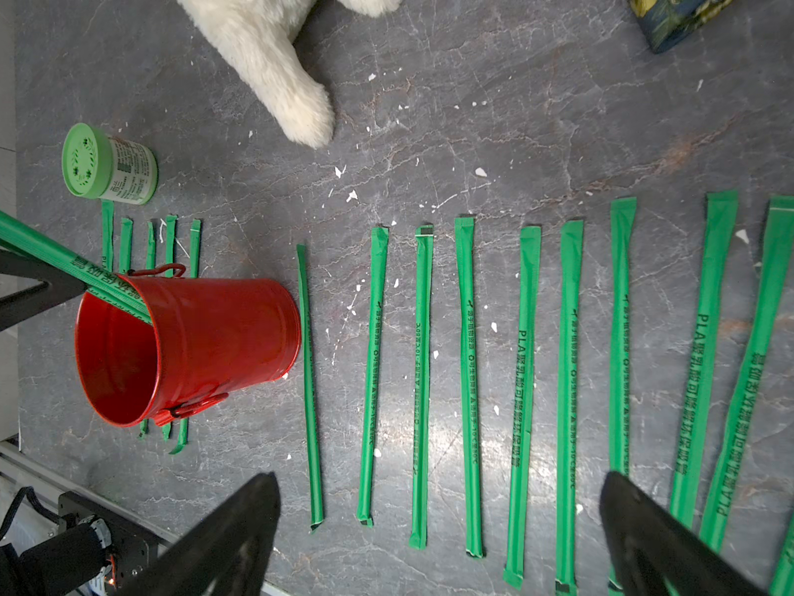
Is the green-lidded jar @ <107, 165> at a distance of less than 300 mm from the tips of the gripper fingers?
No.
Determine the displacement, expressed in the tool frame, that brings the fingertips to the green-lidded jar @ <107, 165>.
Left: 334 mm, up: 51 mm and forward: 282 mm.
